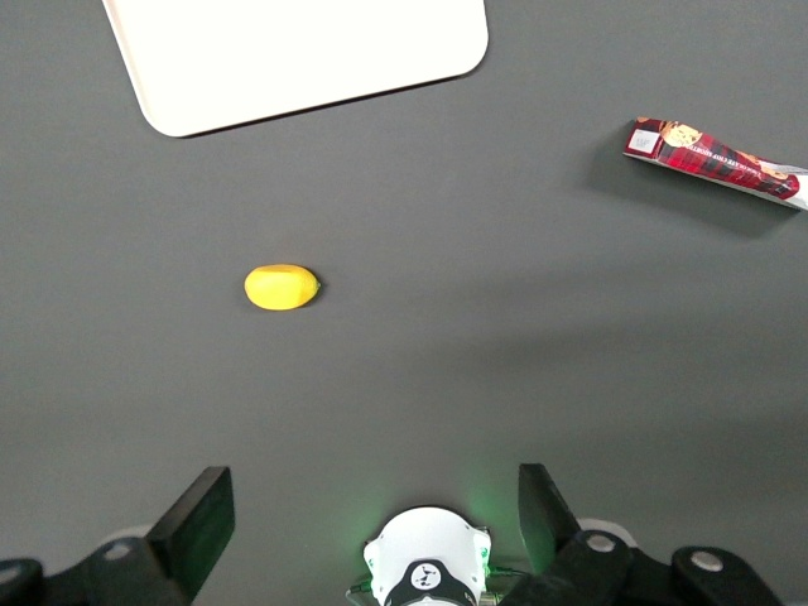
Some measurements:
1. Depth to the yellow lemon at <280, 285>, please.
Roughly 56.2 cm.
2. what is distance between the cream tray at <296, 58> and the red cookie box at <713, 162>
Approximately 43.6 cm.
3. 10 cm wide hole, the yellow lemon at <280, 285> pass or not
Yep.
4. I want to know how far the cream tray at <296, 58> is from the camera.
It's roughly 50.2 cm from the lens.
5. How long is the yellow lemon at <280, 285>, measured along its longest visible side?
8.8 cm.
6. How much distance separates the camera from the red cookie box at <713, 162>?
48.5 cm.
